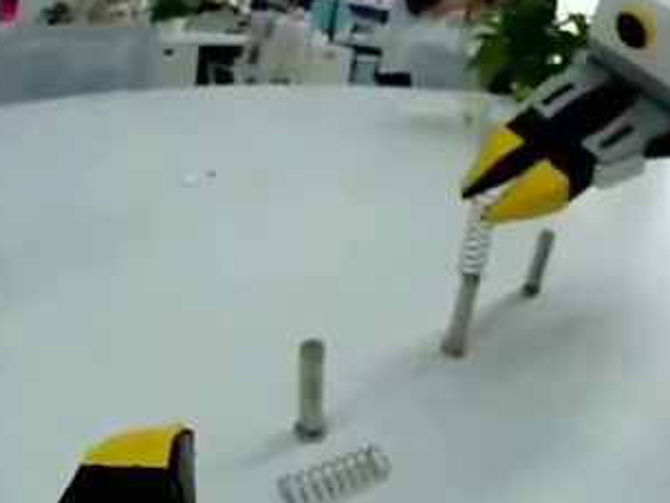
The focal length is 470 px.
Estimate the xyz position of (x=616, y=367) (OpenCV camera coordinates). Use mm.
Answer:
(195, 87, 283)

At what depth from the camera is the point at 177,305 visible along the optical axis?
322 millimetres

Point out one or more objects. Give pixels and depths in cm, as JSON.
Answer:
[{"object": "bare pin", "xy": [309, 387], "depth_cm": 21.2}]

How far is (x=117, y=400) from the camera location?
23.6cm

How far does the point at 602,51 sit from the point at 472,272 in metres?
0.16

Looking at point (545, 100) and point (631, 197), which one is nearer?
point (545, 100)

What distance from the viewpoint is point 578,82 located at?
249 millimetres

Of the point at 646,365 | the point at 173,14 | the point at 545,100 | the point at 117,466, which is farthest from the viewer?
the point at 173,14

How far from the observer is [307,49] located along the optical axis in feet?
9.61

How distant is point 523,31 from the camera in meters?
0.78

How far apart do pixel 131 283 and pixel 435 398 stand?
0.777 feet

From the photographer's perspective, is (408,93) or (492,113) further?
(408,93)

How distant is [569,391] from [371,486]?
0.15m

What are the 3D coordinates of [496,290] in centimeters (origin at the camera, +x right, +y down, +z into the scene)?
(13.5, 3.4, 37.7)

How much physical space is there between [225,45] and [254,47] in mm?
267

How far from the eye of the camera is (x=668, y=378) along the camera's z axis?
0.879ft

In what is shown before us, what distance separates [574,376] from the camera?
27.6 centimetres

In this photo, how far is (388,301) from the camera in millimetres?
353
